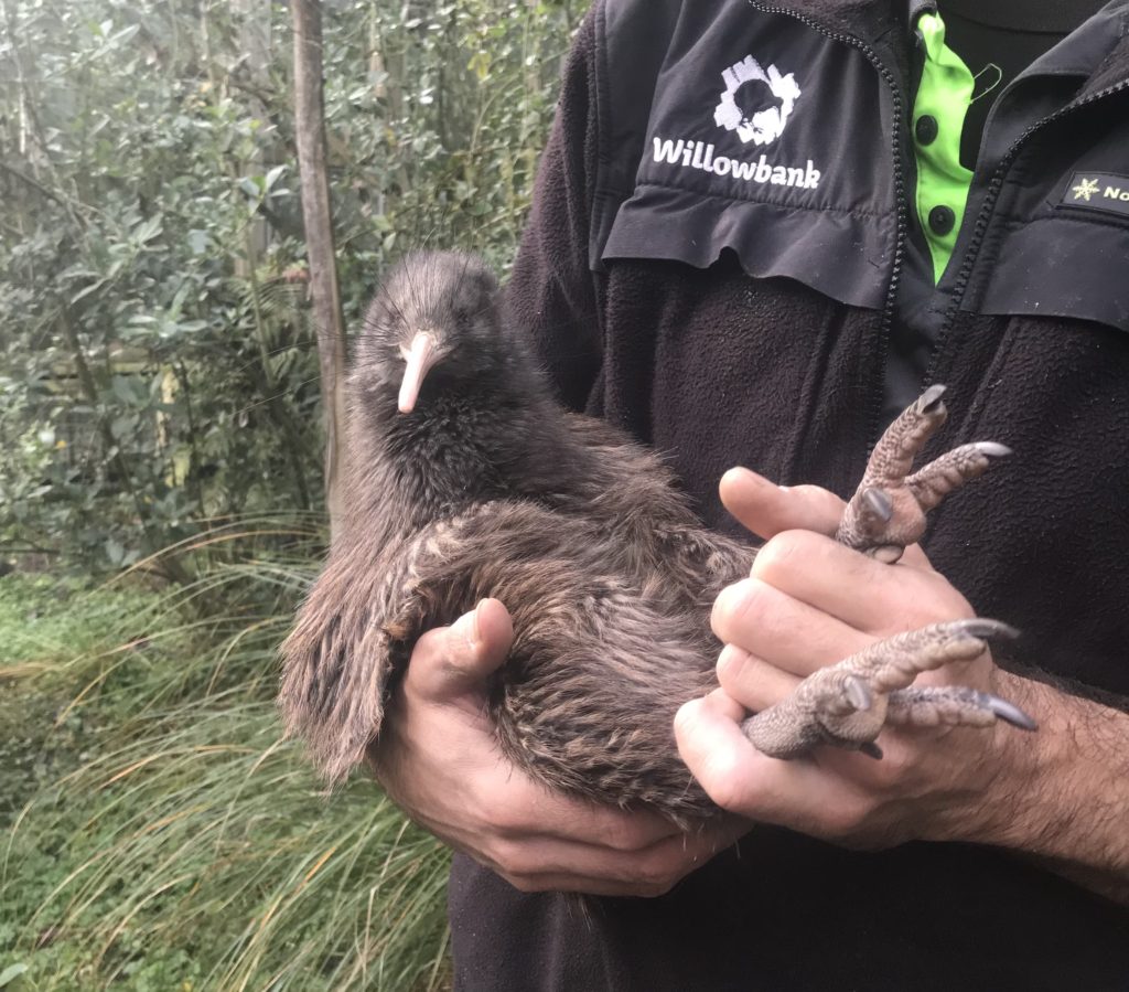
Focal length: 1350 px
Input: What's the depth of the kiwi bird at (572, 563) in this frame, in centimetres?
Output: About 56.9 cm.
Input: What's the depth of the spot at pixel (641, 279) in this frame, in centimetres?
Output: About 58.8 cm.
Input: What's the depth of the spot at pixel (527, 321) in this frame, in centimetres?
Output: About 66.7 cm.
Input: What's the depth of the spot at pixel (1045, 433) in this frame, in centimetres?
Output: About 50.8 cm.
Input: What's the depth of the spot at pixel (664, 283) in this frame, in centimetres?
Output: About 58.7 cm.
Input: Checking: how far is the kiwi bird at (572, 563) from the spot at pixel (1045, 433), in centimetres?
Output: The distance is about 19.4 cm.
